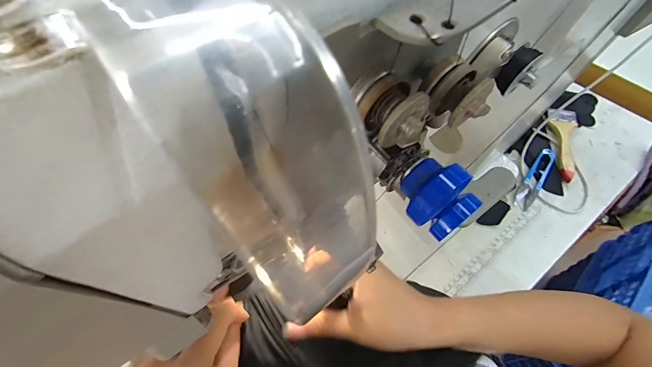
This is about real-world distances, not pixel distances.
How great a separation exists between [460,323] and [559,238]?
1.030 ft

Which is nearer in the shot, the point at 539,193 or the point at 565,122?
the point at 539,193

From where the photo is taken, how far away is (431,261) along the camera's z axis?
1.515 feet

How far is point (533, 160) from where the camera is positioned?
1.787ft

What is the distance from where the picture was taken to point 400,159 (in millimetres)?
111

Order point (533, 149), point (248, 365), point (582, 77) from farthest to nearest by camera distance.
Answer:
point (582, 77)
point (533, 149)
point (248, 365)

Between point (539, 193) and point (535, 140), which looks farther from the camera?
point (535, 140)

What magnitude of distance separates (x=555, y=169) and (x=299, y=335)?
0.49 meters

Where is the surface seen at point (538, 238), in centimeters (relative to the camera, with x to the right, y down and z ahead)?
(30.3, 7.8, 47.9)

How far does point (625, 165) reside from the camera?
21.00 inches

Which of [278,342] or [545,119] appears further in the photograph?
[545,119]

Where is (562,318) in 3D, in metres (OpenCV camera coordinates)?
(0.195, 0.111, 0.277)

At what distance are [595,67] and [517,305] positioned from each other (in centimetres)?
60.6

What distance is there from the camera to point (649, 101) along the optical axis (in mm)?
609

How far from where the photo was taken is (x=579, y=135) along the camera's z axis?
1.857ft

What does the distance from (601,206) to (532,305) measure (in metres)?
0.33

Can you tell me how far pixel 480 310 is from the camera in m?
0.27

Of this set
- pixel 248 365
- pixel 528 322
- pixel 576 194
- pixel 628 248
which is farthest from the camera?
pixel 628 248

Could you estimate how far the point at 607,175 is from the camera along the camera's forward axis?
0.52 metres

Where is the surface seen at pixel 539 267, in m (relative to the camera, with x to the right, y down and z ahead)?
(0.292, 0.114, 0.459)

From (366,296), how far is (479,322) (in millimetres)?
97

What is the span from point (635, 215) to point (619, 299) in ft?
0.90

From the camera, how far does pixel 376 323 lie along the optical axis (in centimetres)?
24.7
